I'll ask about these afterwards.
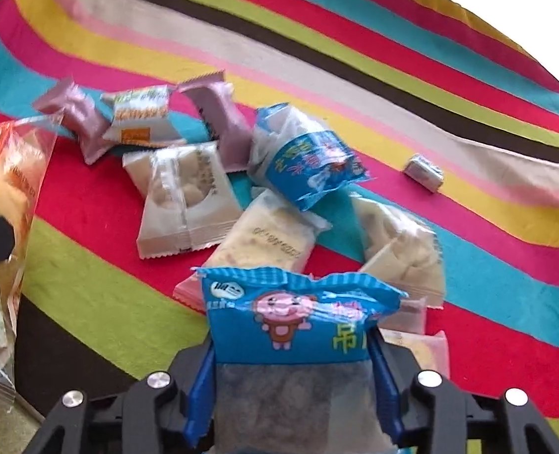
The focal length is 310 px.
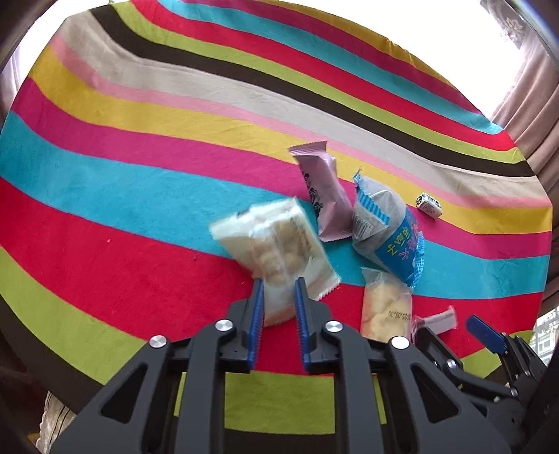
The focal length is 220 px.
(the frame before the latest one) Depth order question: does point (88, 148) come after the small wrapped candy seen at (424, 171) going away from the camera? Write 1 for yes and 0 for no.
0

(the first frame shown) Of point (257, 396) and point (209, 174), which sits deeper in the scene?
point (209, 174)

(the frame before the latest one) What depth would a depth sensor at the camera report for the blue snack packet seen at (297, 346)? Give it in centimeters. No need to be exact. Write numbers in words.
nine centimetres

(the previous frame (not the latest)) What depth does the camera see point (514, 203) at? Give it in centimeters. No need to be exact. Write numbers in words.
twenty-six centimetres

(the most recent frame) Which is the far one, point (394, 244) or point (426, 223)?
point (426, 223)

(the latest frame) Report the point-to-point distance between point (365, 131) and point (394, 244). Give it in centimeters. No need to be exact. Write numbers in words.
twenty-two centimetres

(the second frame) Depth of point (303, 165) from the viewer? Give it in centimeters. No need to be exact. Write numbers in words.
sixteen centimetres

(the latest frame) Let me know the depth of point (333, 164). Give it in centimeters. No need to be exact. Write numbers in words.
sixteen centimetres

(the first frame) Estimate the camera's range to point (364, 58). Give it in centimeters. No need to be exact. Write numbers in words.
thirty-seven centimetres

